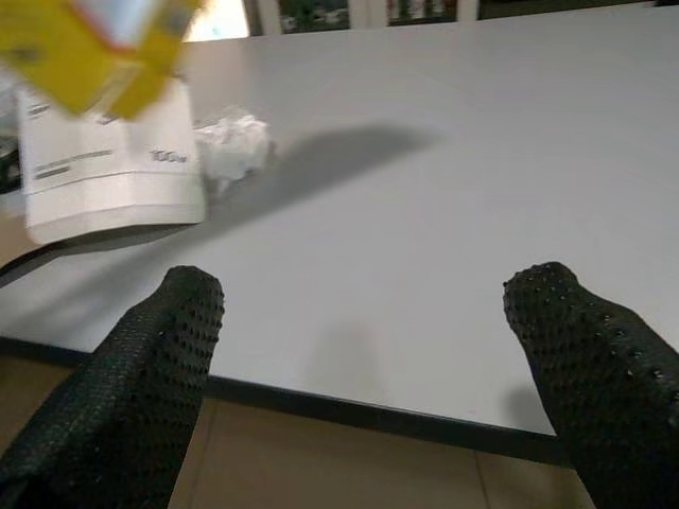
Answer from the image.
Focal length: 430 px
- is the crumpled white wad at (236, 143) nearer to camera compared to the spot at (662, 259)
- Nope
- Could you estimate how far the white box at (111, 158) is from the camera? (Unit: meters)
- Estimated at 0.243 meters.
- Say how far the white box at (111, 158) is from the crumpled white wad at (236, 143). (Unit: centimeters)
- Somewhere around 7.0 centimeters.
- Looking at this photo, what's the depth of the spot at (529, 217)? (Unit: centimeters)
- Maybe 22.2 centimeters.
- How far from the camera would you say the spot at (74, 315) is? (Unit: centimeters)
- 20.6 centimeters.
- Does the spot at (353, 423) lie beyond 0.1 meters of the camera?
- Yep
